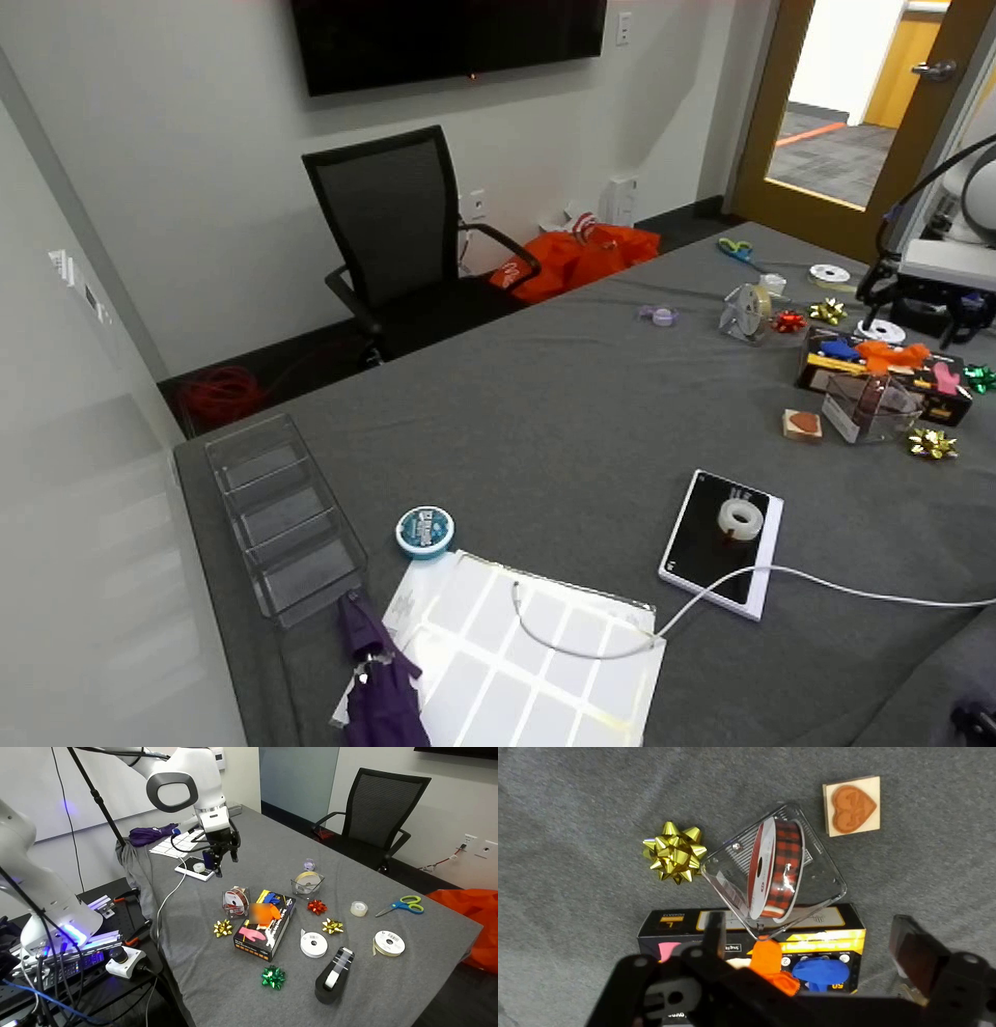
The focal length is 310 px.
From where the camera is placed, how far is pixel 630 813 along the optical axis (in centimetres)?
32.9

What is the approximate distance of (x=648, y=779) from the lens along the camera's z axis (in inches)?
12.43

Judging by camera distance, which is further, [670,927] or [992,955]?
[992,955]

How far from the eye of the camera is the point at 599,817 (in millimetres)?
332

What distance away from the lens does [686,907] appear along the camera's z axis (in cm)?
37.6

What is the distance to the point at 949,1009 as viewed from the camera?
0.263ft

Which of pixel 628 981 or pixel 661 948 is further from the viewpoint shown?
pixel 661 948

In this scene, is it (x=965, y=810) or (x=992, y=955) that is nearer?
(x=965, y=810)

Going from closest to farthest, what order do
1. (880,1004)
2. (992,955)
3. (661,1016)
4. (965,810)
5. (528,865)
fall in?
1. (880,1004)
2. (661,1016)
3. (965,810)
4. (528,865)
5. (992,955)

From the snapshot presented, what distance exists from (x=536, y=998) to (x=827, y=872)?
434 millimetres

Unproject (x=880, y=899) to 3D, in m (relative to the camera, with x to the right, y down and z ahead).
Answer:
(0.161, 0.015, 0.370)

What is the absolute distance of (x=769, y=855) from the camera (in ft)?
0.834

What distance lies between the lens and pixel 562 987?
43.2cm

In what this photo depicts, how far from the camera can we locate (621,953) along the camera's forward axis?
40.7 centimetres

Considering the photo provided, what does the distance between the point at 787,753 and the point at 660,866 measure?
173 millimetres

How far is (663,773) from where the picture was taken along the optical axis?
0.311 m

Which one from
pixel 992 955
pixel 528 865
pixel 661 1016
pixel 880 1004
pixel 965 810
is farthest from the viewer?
pixel 992 955

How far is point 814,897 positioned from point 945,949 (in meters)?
0.236

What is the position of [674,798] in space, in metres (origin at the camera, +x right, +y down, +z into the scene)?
(-0.075, -0.091, 0.322)

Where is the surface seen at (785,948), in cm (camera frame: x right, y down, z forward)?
(4.2, 6.6, 33.1)

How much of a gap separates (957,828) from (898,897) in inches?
3.76

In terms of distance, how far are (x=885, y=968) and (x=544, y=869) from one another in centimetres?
44.0

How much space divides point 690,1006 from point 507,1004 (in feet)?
1.563
